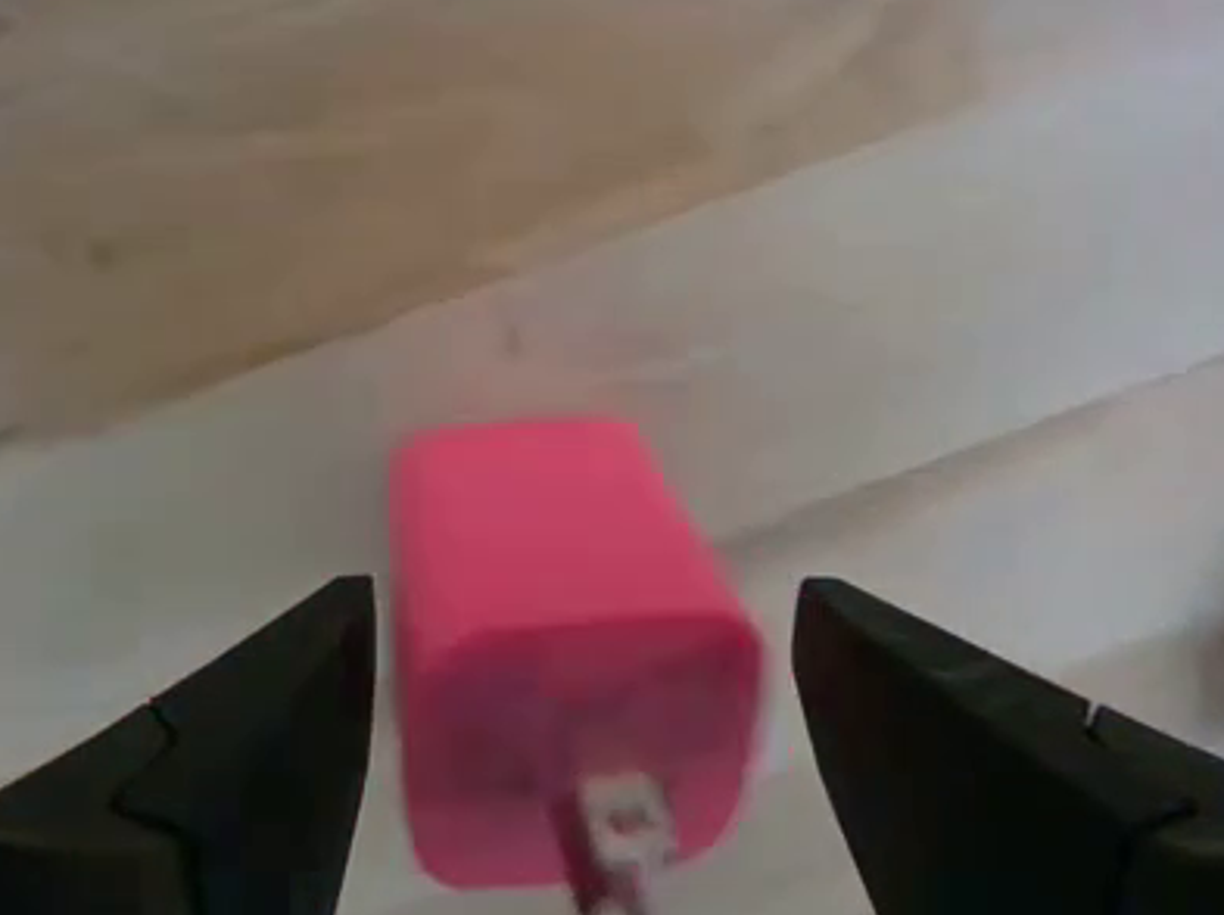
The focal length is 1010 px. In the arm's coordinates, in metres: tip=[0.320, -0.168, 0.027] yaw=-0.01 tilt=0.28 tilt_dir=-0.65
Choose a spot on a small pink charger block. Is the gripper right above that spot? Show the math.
Small pink charger block: pixel (565, 639)
Spot straight below the gripper: (591, 620)
Offset right in the picture ≈ -0.009 m
Offset up in the picture ≈ 0.014 m
Picture right, in the arm's axes = (cos(yaw), sin(yaw)) = (cos(-0.01), sin(-0.01)) = (1.000, -0.010)
Picture up, in the arm's axes = (-sin(yaw), cos(yaw)) = (0.010, 1.000)
Move = offset right × picture right + offset up × picture up = -0.009 × (1.000, -0.010) + 0.014 × (0.010, 1.000) = (-0.009, 0.014) m
Goal = tip + move = (0.320, -0.168) + (-0.009, 0.014) = (0.311, -0.154) m
Length of the move = √((-0.009)² + 0.014²) = 0.017 m
Lined up (within 0.02 m)? 0.017 < 0.02, so yes
